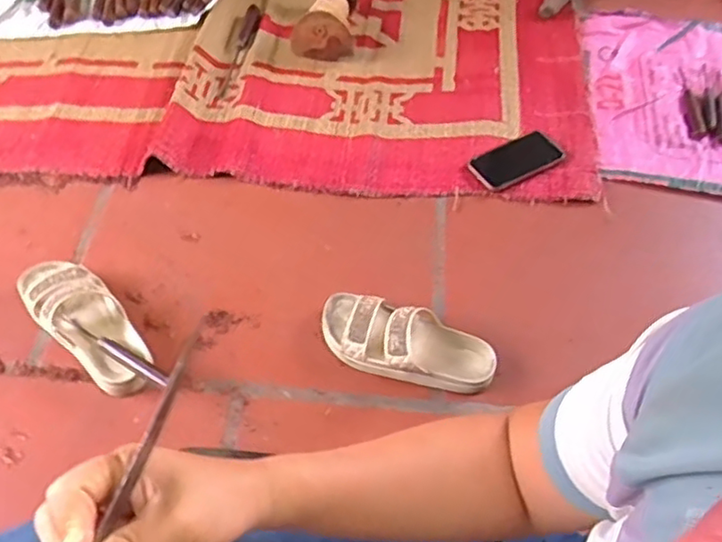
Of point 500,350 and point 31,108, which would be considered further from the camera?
point 31,108

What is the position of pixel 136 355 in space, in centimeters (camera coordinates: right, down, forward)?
(-27.3, 10.3, 77.7)

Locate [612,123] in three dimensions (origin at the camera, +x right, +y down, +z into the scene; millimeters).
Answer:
(418, -245, 1059)

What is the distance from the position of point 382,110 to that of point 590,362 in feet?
1.736

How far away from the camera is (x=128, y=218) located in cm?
94.0

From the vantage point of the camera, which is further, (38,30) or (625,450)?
(38,30)

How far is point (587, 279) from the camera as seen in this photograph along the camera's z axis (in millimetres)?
924

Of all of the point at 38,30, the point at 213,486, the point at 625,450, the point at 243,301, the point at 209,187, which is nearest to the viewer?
the point at 625,450

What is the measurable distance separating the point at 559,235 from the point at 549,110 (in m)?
0.268

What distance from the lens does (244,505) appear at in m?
0.346

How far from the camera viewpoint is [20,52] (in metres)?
1.143

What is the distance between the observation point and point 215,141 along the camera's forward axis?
1024 millimetres

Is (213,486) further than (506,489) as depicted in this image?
No

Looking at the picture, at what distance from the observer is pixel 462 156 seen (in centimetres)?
103.2

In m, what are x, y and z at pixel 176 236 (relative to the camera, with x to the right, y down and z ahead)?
(-0.267, -0.050, 0.921)

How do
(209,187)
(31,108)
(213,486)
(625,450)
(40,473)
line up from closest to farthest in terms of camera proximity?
(625,450) < (213,486) < (40,473) < (209,187) < (31,108)

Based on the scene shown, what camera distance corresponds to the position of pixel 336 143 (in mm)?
1048

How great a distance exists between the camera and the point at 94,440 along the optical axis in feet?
2.459

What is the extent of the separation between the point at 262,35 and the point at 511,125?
497 millimetres

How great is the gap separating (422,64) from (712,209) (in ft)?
1.799

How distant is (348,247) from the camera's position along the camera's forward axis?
921mm

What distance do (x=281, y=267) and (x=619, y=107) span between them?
2.091 feet

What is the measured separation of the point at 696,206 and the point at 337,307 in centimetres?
57.4
